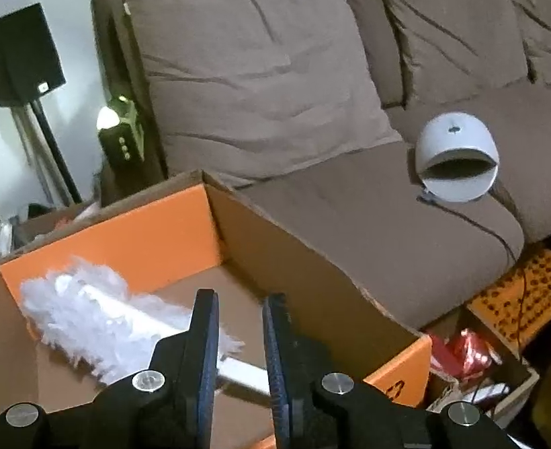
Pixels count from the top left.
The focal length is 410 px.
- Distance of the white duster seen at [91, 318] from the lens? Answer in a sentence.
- The white duster seen at [91, 318] sits about 28.3 cm away.
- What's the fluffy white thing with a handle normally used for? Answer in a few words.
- Dusting surfaces
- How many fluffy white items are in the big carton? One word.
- One
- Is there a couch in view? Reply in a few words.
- Yes, there is
